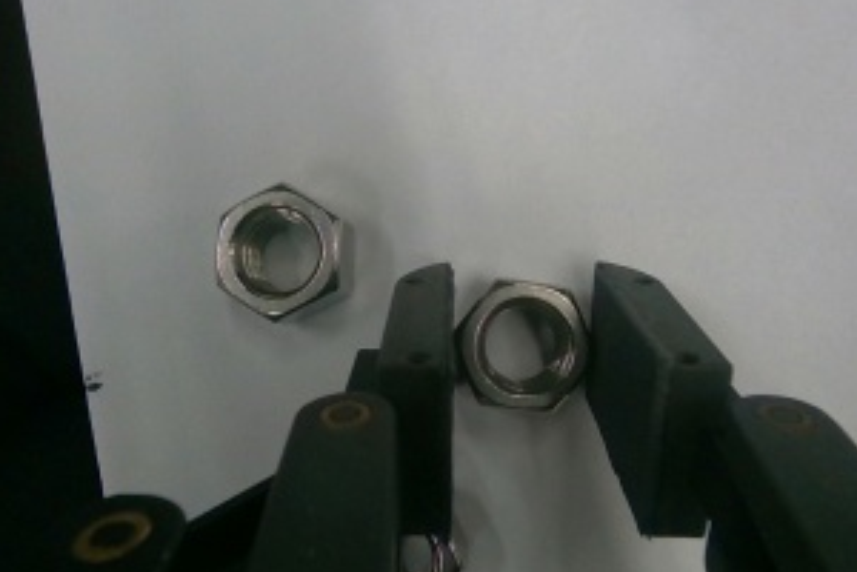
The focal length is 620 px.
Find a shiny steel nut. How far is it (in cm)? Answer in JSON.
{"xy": [538, 393], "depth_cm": 8.8}
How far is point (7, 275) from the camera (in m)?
0.215
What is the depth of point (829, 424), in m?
0.069
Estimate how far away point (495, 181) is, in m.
0.113
